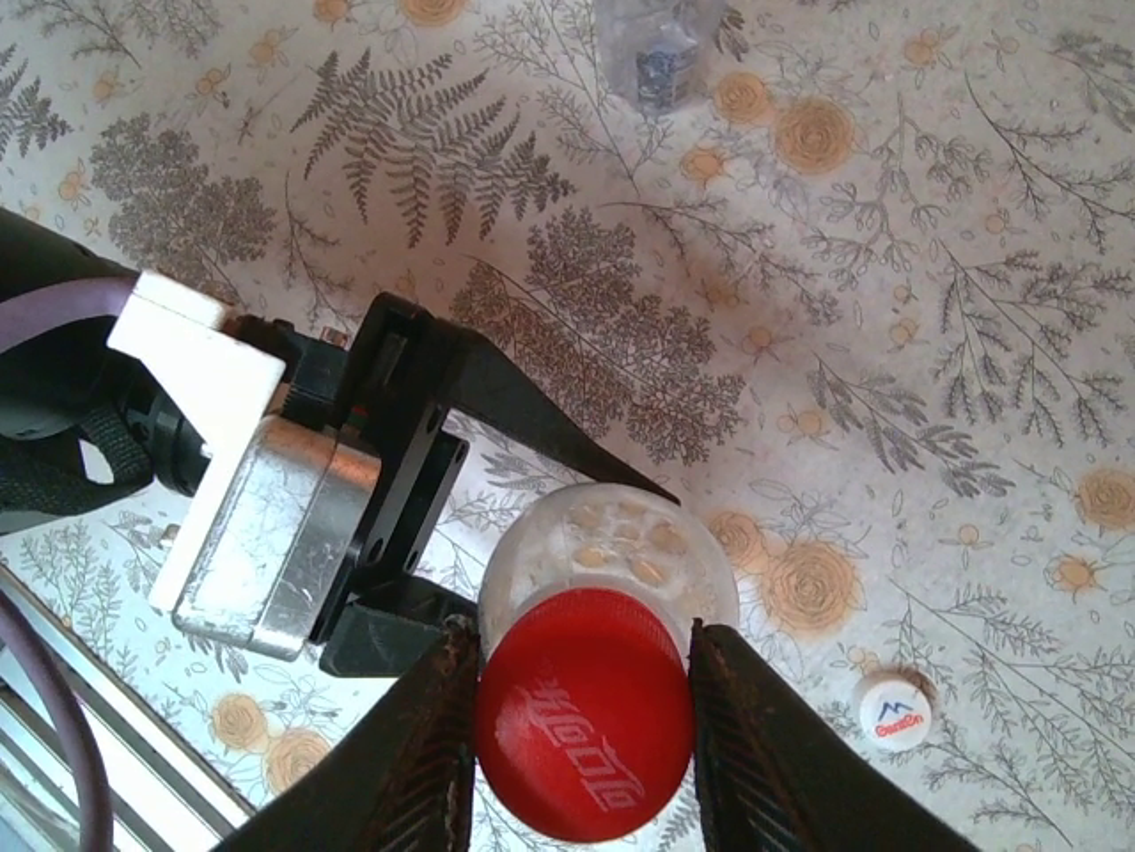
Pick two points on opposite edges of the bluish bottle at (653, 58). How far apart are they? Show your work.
True span ≈ 4.9 cm
Edge pixels: (600, 58), (706, 58)
Span in pixels = 706 − 600 = 106 px
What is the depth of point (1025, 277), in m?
0.325
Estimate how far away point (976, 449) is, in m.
0.322
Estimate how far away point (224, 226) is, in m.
0.370
